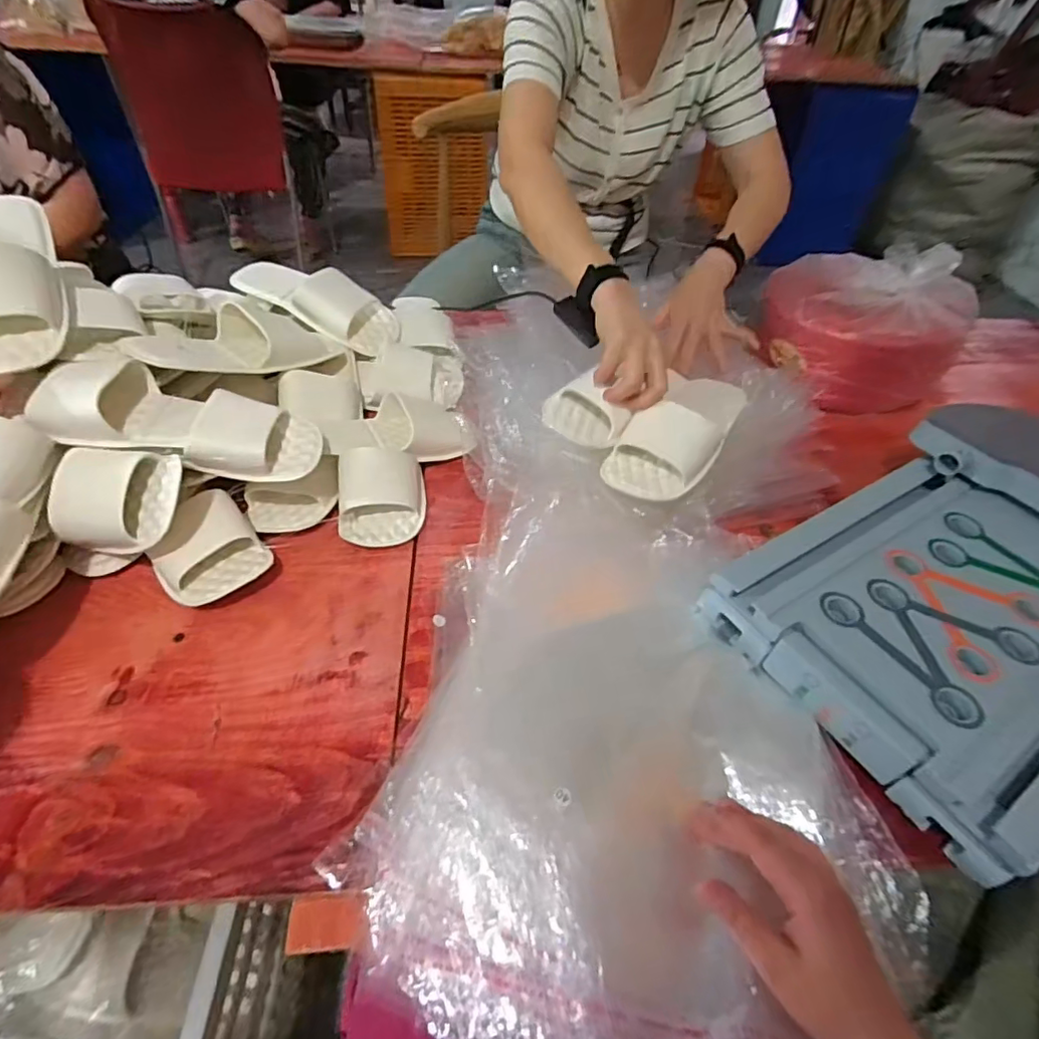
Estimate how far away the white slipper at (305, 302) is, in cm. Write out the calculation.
Opposite edges: (247, 265), (395, 343)
True size across the line of sight: about 25.0 cm
Size in pixels = sqrt((395 - 247)^2 + (343 - 265)^2) = 167 px
Focal length: about 560 px
Distance from the camera = focal length * true size / size in pixels = 560 * 25.0 / 167 = 83.8 cm
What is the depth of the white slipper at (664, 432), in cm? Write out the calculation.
Opposite edges: (712, 379), (635, 498)
True size across the line of sight: about 16.8 cm
Size in pixels = sqrt((712 - 635)^2 + (498 - 379)^2) = 142 px
Distance from the camera = focal length * true size / size in pixels = 560 * 16.8 / 142 = 66.3 cm
